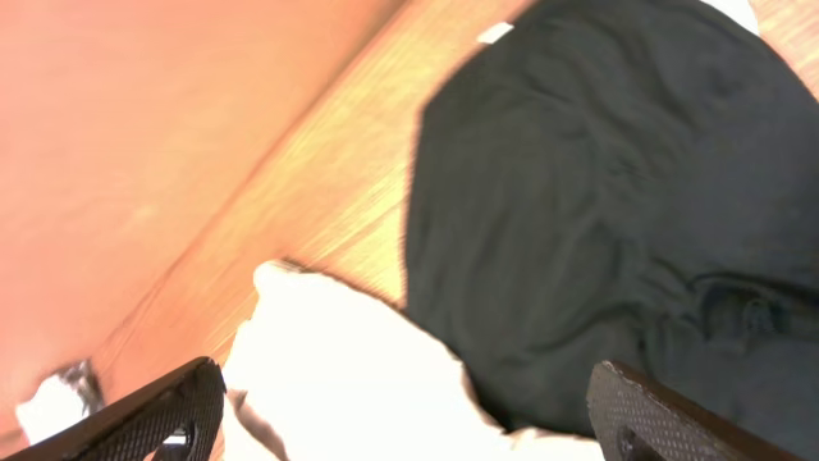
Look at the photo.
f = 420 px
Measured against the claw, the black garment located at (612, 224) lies right.
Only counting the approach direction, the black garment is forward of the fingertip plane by eight inches.
